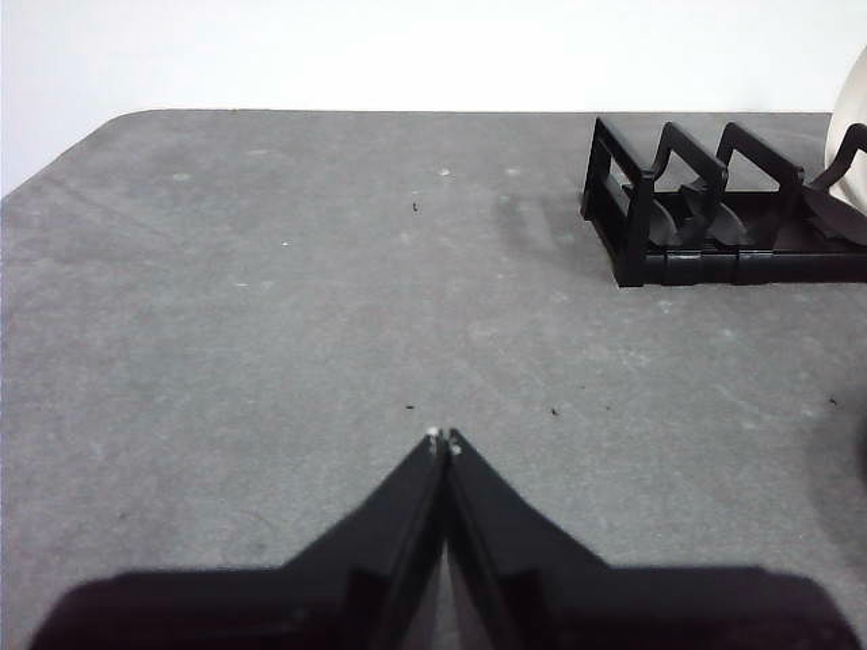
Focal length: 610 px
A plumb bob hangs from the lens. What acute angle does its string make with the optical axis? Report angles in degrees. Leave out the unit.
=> 55
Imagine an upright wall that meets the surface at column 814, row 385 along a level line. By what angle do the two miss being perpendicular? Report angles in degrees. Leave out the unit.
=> 0
